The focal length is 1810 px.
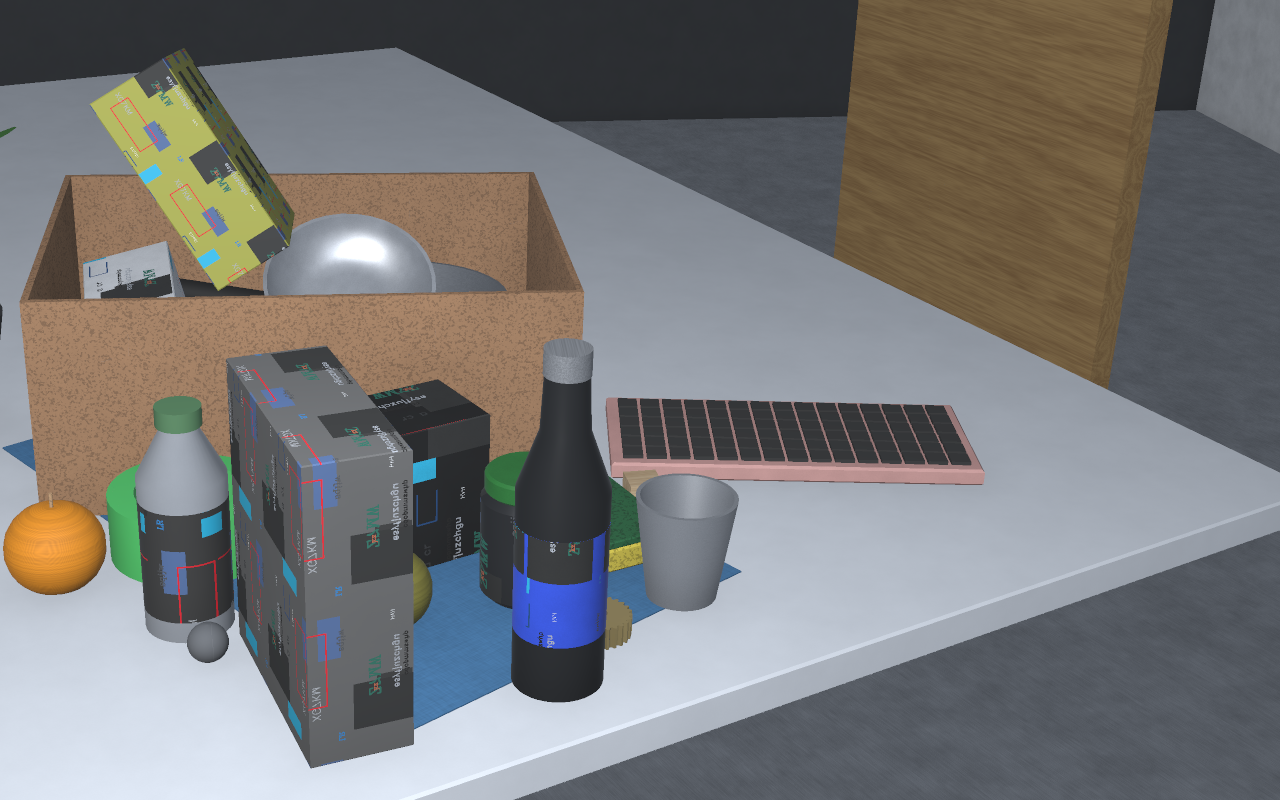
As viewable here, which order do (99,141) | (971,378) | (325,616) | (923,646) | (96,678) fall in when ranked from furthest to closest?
(99,141), (971,378), (923,646), (96,678), (325,616)

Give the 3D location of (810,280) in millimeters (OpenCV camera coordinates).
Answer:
(178, -125, 1882)

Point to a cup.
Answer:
[683, 543]

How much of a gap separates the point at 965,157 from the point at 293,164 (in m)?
1.632

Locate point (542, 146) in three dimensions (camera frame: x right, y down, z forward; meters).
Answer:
(-0.123, -0.321, 2.286)

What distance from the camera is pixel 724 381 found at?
1.629 meters

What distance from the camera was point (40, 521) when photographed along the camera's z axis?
1209 millimetres

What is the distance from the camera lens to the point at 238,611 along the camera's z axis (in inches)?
46.95

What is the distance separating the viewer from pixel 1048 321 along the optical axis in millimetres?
3319

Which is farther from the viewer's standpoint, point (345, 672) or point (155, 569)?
point (155, 569)

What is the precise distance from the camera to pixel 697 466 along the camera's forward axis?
1.439 m

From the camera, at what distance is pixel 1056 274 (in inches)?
129.11

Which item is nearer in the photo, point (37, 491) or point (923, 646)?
point (923, 646)

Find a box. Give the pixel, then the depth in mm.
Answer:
[323,551], 1014 mm

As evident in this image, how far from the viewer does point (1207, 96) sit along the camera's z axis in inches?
204.82

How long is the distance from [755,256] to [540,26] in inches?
114.32

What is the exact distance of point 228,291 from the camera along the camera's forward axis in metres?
1.476

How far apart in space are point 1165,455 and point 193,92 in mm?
847

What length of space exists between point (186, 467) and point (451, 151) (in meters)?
1.156
